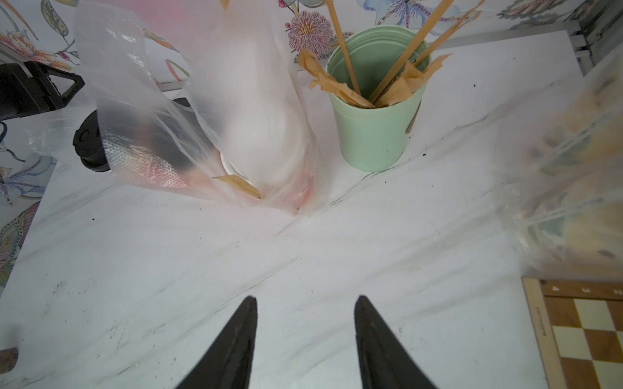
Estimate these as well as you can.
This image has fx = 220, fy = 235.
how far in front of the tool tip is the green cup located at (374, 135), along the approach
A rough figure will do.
19 cm
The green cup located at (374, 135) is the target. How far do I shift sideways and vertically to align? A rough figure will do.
8 cm right, 3 cm up
